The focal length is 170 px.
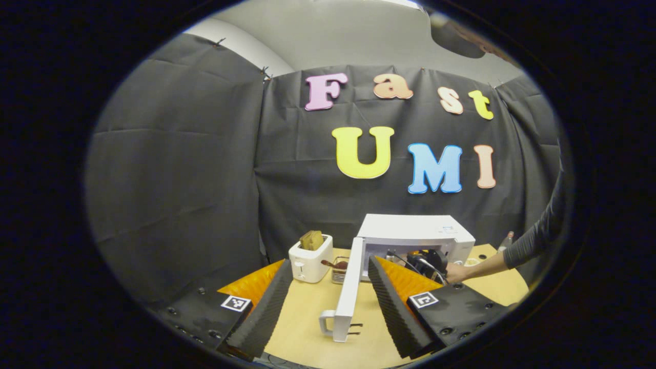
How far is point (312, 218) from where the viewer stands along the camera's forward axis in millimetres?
935

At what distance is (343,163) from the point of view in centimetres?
89.3

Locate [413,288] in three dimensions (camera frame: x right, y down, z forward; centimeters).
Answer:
(5.6, 7.6, 7.8)

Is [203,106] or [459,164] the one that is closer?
[203,106]

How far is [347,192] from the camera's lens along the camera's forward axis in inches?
35.48

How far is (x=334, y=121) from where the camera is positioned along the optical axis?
0.894 m

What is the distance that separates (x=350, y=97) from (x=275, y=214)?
0.958 m

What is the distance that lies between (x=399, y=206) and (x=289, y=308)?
80.3 cm

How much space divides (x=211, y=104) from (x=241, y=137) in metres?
0.301

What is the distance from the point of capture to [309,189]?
3.058 feet

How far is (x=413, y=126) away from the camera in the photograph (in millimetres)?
807

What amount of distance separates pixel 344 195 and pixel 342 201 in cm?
4.3

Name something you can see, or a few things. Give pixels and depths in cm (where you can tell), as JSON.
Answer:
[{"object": "white toaster", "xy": [311, 261], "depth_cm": 55.4}, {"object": "white microwave oven", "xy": [410, 236], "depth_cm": 48.7}, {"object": "counter", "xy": [308, 327]}, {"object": "grey sleeve", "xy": [538, 236]}, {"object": "small basket", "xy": [339, 272], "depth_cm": 57.4}]

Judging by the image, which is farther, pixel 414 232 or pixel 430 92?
pixel 430 92

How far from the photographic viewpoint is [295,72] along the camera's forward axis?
899 millimetres

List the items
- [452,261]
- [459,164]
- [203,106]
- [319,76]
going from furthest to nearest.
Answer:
[319,76], [459,164], [203,106], [452,261]

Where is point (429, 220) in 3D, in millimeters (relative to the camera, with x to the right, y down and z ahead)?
(445, 161, 611)

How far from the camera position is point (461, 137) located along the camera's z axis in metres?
0.729
